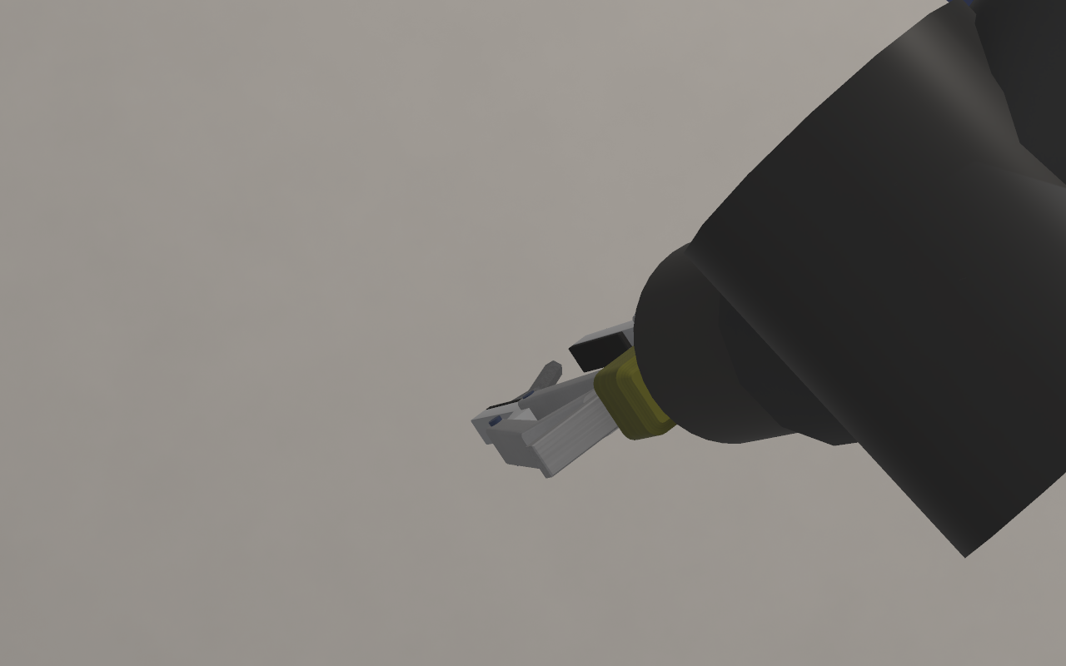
Range to the spot at pixel (1021, 454) in centimeters? Round it.
80 cm.

Please tell me the depth of the spot at pixel (818, 529) as seen from the camera. In centimeters, please. Round it.
201 cm.

What's the distance between the spot at pixel (818, 529) and the spot at pixel (509, 59) in centimeters? Round it.
36 cm.

